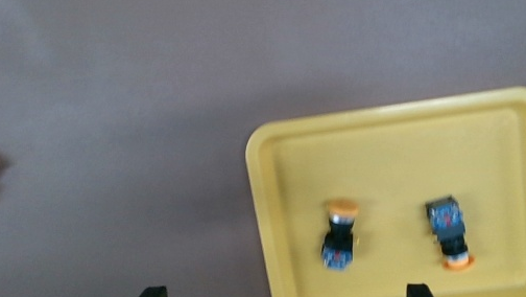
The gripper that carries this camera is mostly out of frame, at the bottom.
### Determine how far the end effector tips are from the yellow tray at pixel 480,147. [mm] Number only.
361

